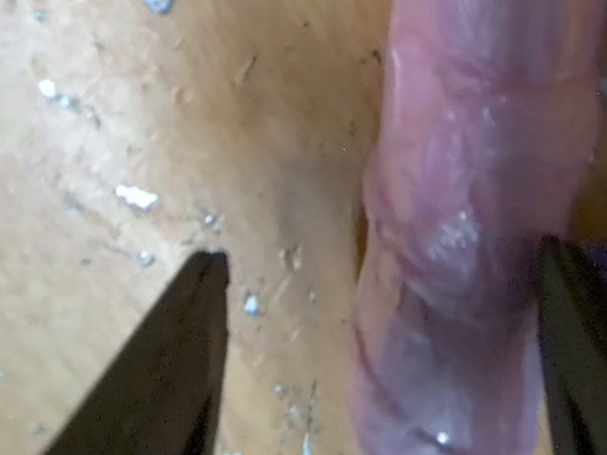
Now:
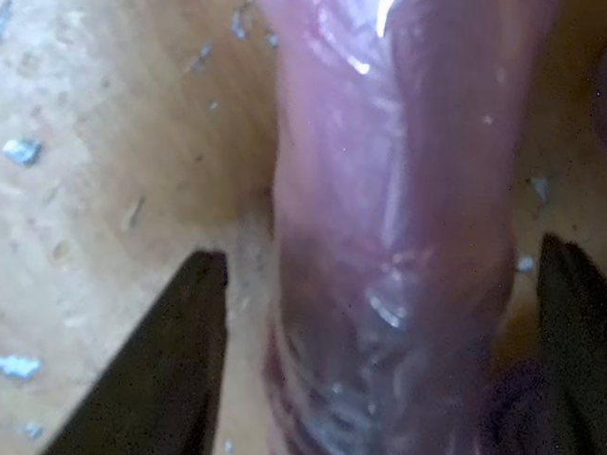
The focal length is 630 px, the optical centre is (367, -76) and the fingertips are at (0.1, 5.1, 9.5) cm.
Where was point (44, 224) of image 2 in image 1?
[171, 70]
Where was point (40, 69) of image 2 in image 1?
out of view
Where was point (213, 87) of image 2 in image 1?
out of view
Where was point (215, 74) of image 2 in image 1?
out of view
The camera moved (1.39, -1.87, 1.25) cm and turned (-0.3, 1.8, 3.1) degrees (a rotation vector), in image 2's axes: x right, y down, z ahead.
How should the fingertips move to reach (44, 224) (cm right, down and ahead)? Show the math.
Match in image 1: (171, 70)
Lens distortion: small
With the camera's turn undone = (171, 70) rotated by (0.3, -1.8, -3.1) degrees = (158, 79)
Disparity in y = 79 - 224 = -145 px
Pixels from centre = 79 - (-76) = 155 px
Depth = (focal length * move down - pixels from centre * move ahead) / disparity = (630 * (-1.87) - 155 * 1.25) / (-145) = (-1178.1 - 193.75) / (-145) = -1371.85 / (-145) = 9.5 cm
Right of the camera ≈ -4.9 cm
Down from the camera ≈ 4.2 cm
From the fingertips = (right, down, depth) - fingertips = (-4.9, 4.2, 9.5) - (0.1, 5.1, 9.5) = (-5.0, -0.9, 0.0) cm
Is that point where the fingertips would close? maybe
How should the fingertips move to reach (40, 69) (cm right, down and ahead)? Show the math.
Match in image 1: out of view, so can't triangulate
Estimated depth ≈ 9.7 cm
Right of the camera = (x - centre x) * depth / focal length = (40 - 367) * 9.7 / 630 = -5.0 cm
Down from the camera = (y - centre y) * depth / focal length = (69 - (-76)) * 9.7 / 630 = 2.2 cm
From the fingertips = (right, down, depth) - fingertips = (-5.0, 2.2, 9.7) - (0.1, 5.1, 9.5) = (-5.1, -2.9, 0.2) cm
Is that point where the fingertips would close? no
